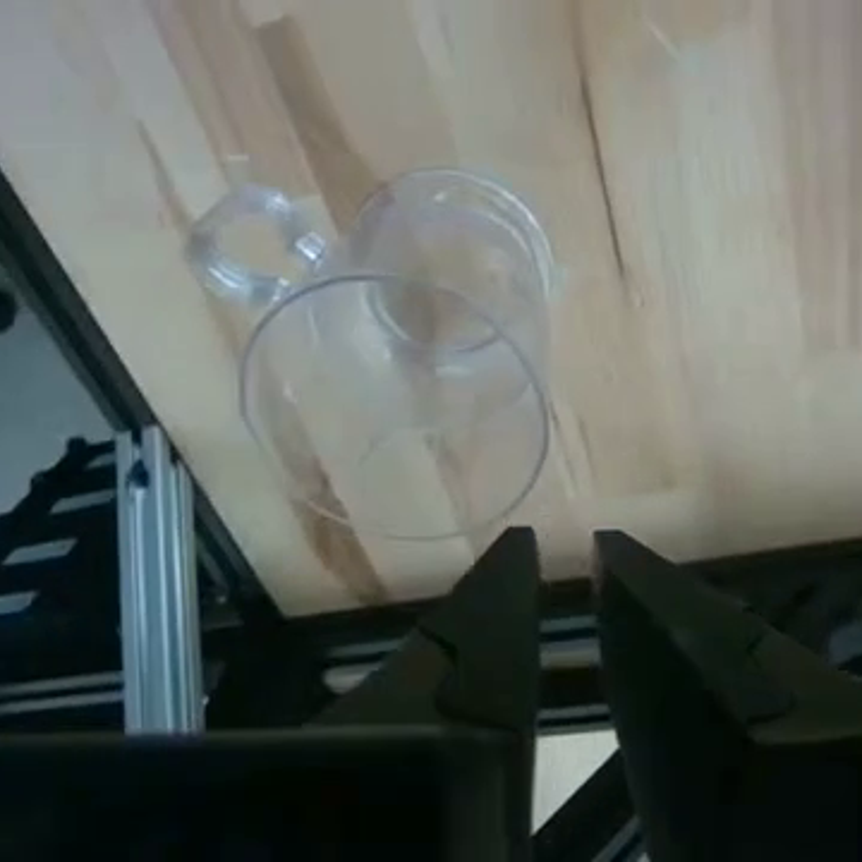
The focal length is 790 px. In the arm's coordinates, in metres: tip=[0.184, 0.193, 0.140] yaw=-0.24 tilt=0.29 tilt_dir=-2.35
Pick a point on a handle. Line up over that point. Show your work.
Handle: pixel (243, 286)
Spot straight below the gripper: (621, 213)
Offset right in the image: about -0.118 m
Offset up in the image: about -0.027 m
Image right, in the arm's axes = (cos(yaw), sin(yaw)) = (cos(-0.24), sin(-0.24)) = (0.971, -0.238)
Image up, in the arm's axes = (-sin(yaw), cos(yaw)) = (0.238, 0.971)
Move = offset right * image right + offset up * image up = -0.118 * (0.971, -0.238) + (-0.027) * (0.238, 0.971) = (-0.121, 0.002) m
New position = tip + move = (0.184, 0.193) + (-0.121, 0.002) = (0.063, 0.195) m
Distance to move = sqrt((-0.121)^2 + 0.002^2) = 0.121 m
Lined up to begin with (within 0.02 m)? 0.121 >= 0.02, so no
